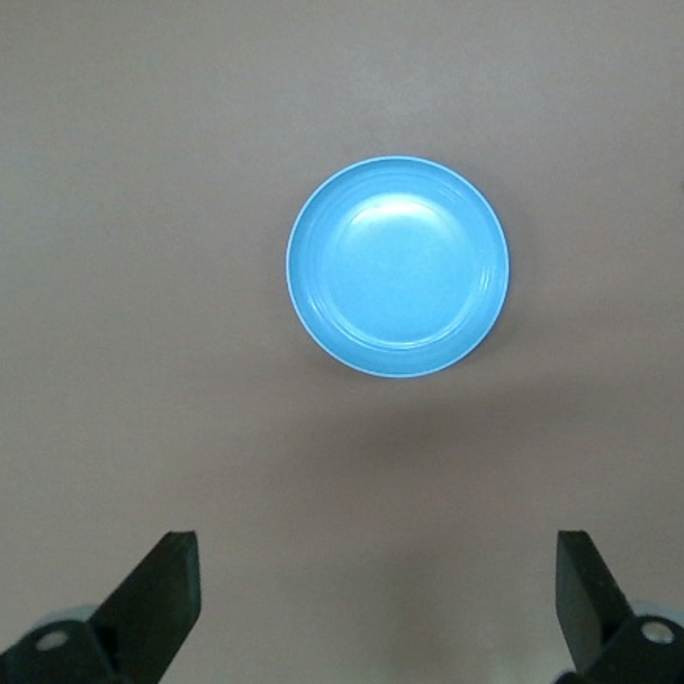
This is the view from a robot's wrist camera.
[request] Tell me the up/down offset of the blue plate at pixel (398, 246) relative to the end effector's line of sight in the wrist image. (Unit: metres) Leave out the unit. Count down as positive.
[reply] -0.090
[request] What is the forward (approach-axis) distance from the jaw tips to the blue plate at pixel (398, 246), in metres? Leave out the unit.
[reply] 0.395
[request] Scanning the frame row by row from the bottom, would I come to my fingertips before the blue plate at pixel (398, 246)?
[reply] yes
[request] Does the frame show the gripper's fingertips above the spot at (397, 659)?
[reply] yes
